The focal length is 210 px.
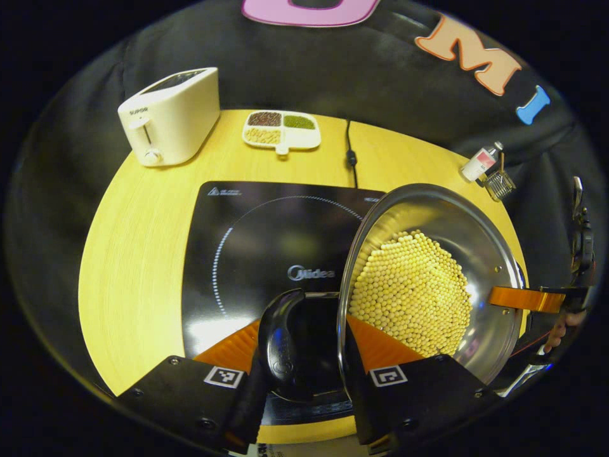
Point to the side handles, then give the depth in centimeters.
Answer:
[280, 346], 9.5 centimeters

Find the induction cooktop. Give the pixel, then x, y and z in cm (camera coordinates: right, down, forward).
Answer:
(255, 254), at (-5.0, 3.0, 20.1)

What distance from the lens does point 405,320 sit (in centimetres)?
15.8

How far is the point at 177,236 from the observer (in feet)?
0.768

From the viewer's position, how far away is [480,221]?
17.8 cm

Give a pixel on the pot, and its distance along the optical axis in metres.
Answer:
(430, 280), 0.189 metres

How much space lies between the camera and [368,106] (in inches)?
15.71

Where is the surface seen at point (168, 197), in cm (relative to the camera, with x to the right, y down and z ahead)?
(-21.0, -5.6, 25.9)

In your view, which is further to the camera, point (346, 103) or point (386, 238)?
point (346, 103)

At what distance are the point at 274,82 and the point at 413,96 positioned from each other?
337 mm

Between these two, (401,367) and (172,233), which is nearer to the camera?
(401,367)

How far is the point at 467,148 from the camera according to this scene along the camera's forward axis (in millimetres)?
487

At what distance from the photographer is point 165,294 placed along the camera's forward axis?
0.636 ft

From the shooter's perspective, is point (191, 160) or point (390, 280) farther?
point (191, 160)

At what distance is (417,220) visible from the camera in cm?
20.2

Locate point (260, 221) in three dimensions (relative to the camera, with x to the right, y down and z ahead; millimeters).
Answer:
(-49, -8, 219)

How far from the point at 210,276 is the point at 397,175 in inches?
15.52

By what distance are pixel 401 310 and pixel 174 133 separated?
387mm

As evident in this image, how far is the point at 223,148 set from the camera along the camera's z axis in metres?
0.324

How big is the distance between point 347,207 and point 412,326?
17.5 cm
